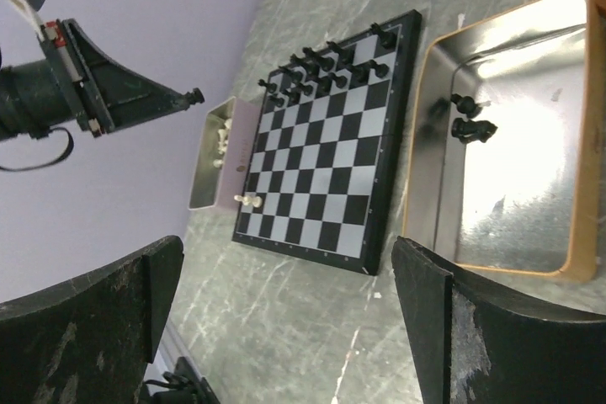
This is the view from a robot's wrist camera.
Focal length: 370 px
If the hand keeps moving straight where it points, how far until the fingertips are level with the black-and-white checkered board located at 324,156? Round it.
~0.24 m
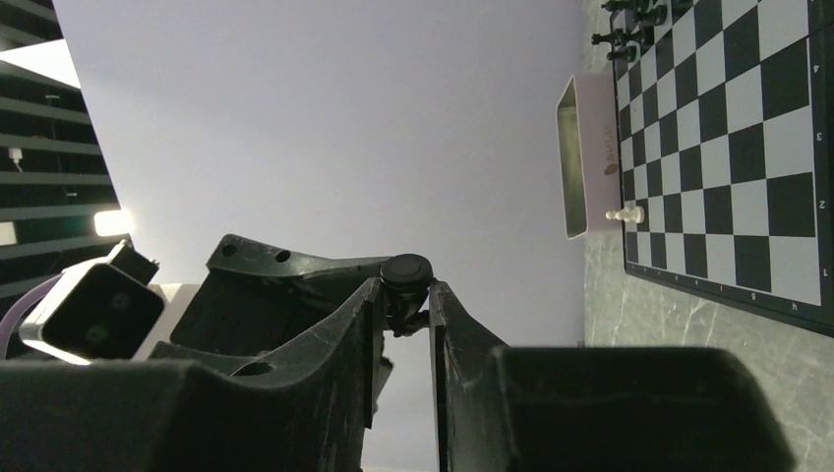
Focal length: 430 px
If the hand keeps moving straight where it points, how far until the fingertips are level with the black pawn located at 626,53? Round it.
~0.31 m
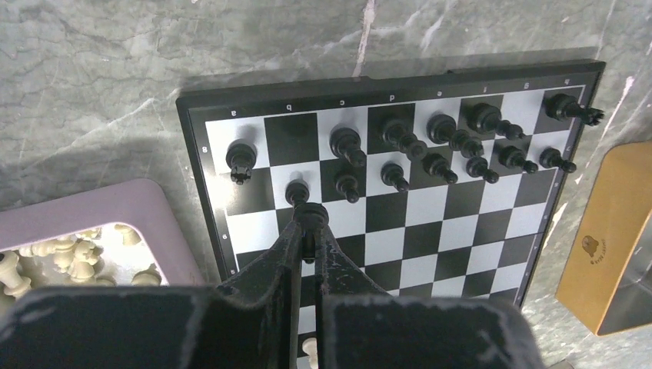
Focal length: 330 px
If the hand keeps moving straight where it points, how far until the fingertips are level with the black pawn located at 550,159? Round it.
~0.09 m
